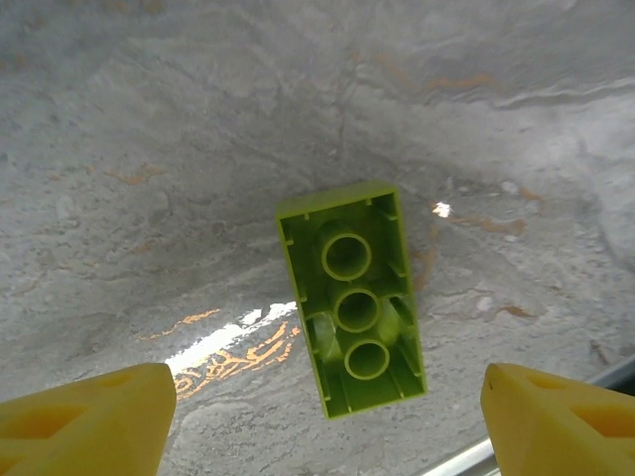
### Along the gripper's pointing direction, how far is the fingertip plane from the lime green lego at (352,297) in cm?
Roughly 2.7 centimetres.

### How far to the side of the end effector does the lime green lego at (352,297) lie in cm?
0.7 centimetres to the right.

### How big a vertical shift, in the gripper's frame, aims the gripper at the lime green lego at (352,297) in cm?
0.7 centimetres up.

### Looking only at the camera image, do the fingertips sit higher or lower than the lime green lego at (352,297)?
Lower.

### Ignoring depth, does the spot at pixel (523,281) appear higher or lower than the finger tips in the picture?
Higher.

